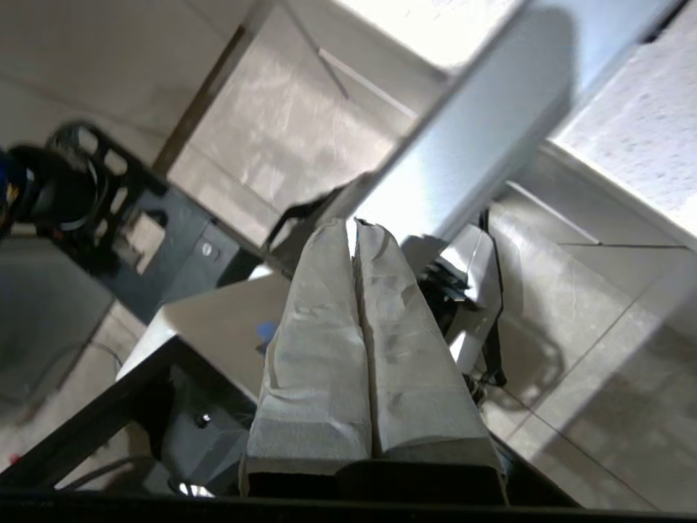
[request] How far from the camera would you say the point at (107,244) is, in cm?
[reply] 52.5 cm.
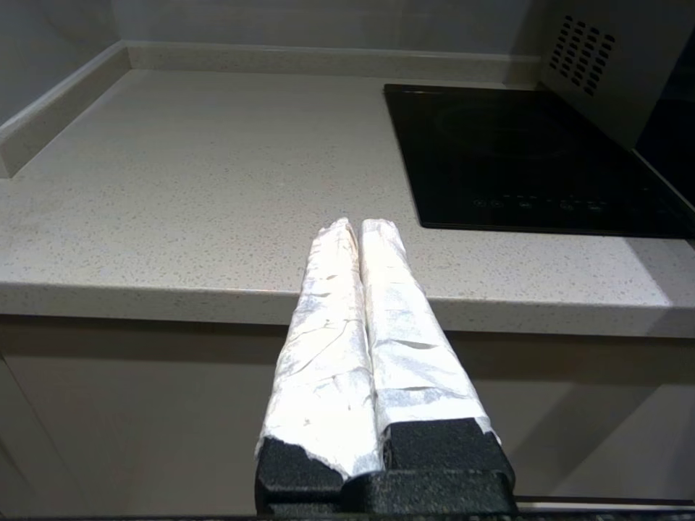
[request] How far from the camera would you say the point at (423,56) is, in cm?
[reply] 85.6 cm.
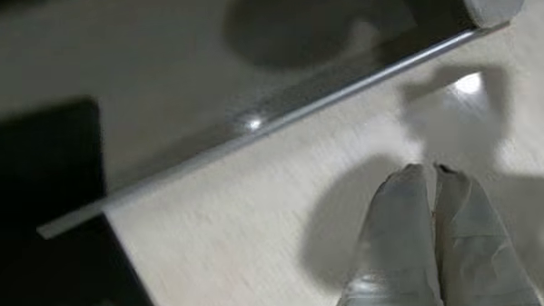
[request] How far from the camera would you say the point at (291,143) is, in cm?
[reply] 44.1 cm.
